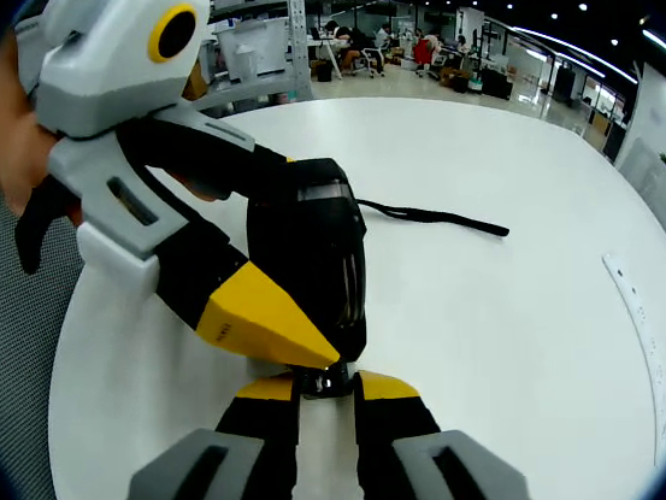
Q: Which one is more distant from the lens: pixel (411, 254) or the tape measure at pixel (304, 245)?
A: pixel (411, 254)
Q: Which of these two is further from the camera: pixel (419, 150), pixel (542, 301)?
A: pixel (419, 150)
Q: Measured from the camera, is pixel (443, 66) farther than pixel (345, 424)?
A: yes
Q: I'd like the distance from the camera to pixel (186, 357). Give it in metres. No need to be exact.
A: approx. 0.13 m
Q: what is distance of pixel (422, 257) to the camera
Give it in metres. No need to be exact.
A: approx. 0.17 m
